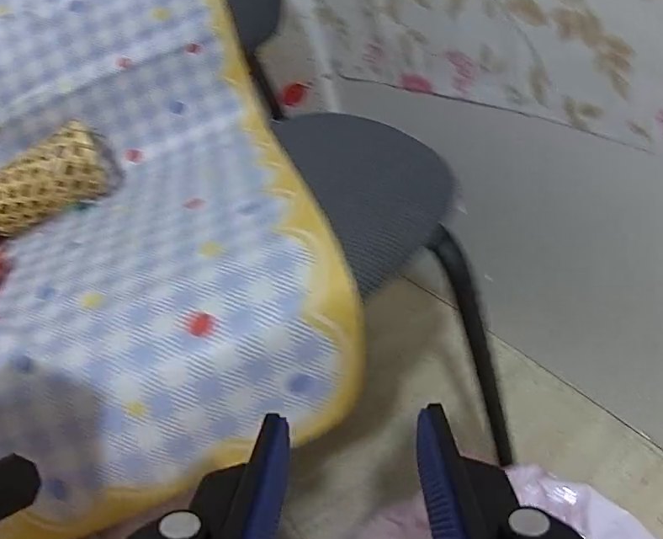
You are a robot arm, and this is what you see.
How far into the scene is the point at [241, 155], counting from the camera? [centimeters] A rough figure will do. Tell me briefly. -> About 50 centimetres.
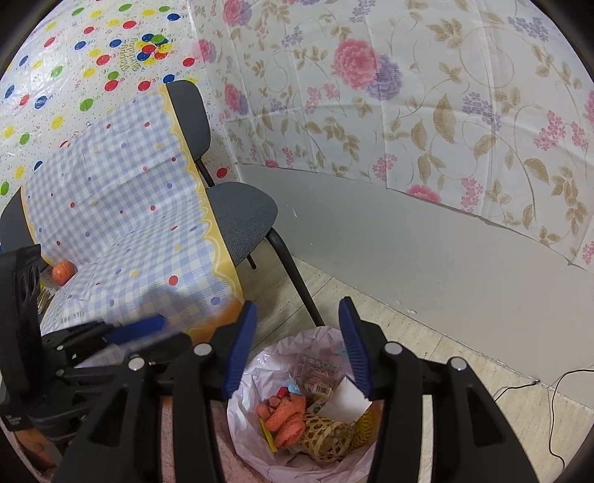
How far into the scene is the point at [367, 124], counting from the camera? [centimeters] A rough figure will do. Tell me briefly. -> About 40 centimetres.
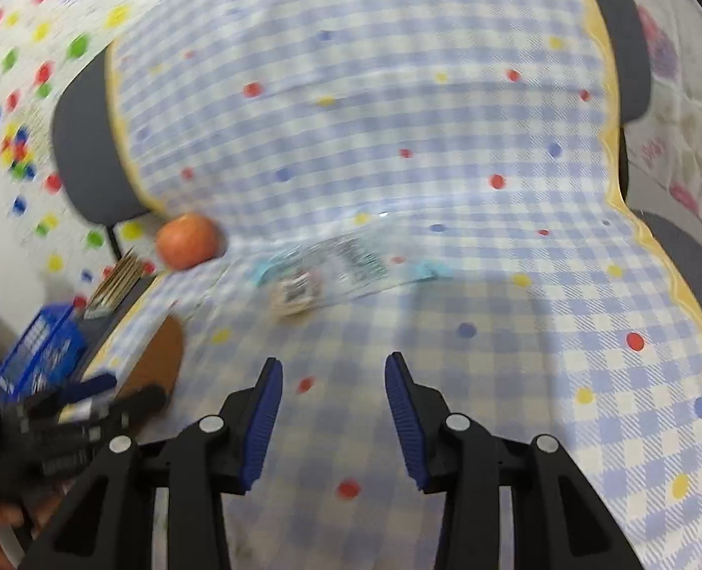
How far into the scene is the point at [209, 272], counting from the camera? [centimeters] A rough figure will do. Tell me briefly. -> About 32 centimetres.
